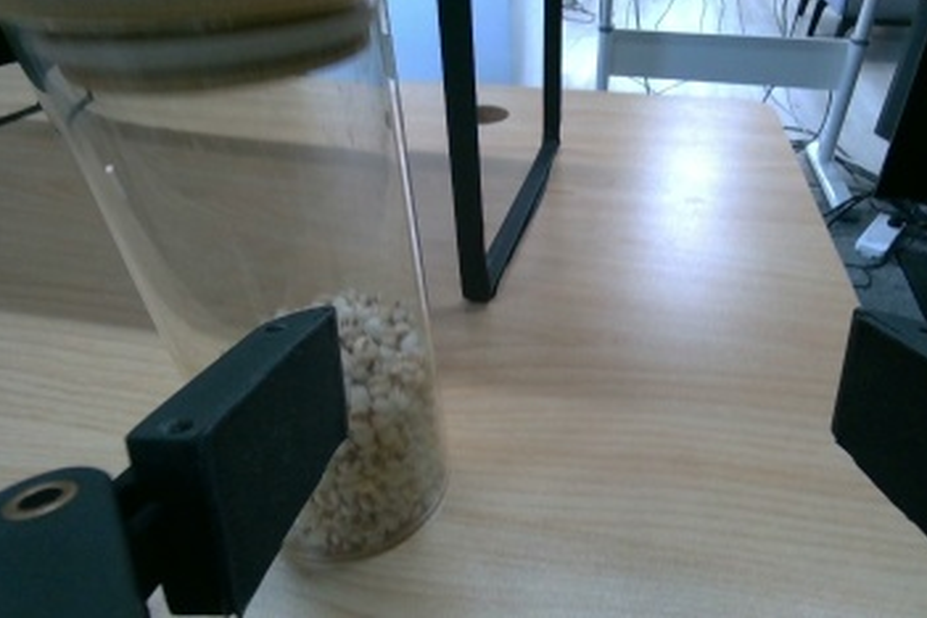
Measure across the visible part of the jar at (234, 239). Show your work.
Real span ~ 6.3 cm
Endpoints: (139, 290), (403, 150)
Span in the image = sqrt((403 - 139)**2 + (290 - 150)**2) = 299 px
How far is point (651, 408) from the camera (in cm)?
22.3
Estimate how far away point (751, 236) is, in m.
0.325
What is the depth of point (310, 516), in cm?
15.8
